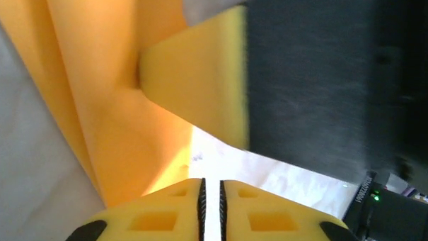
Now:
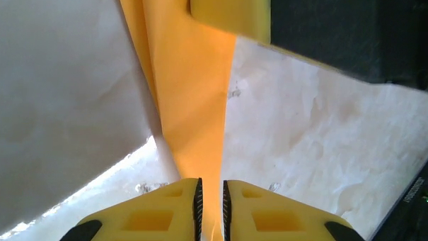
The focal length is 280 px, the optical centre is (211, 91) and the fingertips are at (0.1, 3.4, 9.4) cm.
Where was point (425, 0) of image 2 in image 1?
[411, 90]
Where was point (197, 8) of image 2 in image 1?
[149, 85]
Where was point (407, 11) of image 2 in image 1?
[394, 106]
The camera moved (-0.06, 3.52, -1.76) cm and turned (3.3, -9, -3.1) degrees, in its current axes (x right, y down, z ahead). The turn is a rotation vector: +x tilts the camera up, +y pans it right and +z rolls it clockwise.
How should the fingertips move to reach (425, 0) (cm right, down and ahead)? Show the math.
Same point in image 1: (411, 90)
Lens distortion: small
Without the rotation = (411, 90) rotated by (-3.3, 9, 3.1) degrees = (486, 121)
Parallax in y = 121 - 0 = 121 px
Pixels from centre = 121 - 91 = 30 px
Depth = (focal length × move down - pixels from centre × move ahead) / parallax = (280 × 3.52 - 30 × (-1.76)) / 121 = (985.6 - (-52.8)) / 121 = 1038.4 / 121 = 8.6 cm
Right of the camera = (x - centre x) × depth / focal length = (425 - 211) × 8.6 / 280 = 6.6 cm
Down from the camera = (y - centre y) × depth / focal length = (0 - 91) × 8.6 / 280 = -2.8 cm
Offset = (right, down, depth) - fingertips = (6.6, -2.8, 8.6) - (0.1, 3.4, 9.4) = (6.5, -6.2, -0.8) cm
Between the fingers? no
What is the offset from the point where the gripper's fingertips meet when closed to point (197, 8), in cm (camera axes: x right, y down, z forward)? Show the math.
Same point in image 1: (149, 85)
Lens distortion: small
Without the rotation = (149, 85) rotated by (-3.3, 9, 3.1) degrees = (194, 99)
Parallax in y = 99 - 8 = 91 px
Pixels from centre = 99 - 91 = 8 px
Depth = (focal length × move down - pixels from centre × move ahead) / parallax = (280 × 3.52 - 8 × (-1.76)) / 91 = (985.6 - (-14.08)) / 91 = 999.68 / 91 = 11.0 cm
Right of the camera = (x - centre x) × depth / focal length = (197 - 211) × 11.0 / 280 = -0.6 cm
Down from the camera = (y - centre y) × depth / focal length = (8 - 91) × 11.0 / 280 = -3.3 cm
Offset = (right, down, depth) - fingertips = (-0.6, -3.3, 11.0) - (0.1, 3.4, 9.4) = (-0.7, -6.7, 1.6) cm
Between the fingers? no
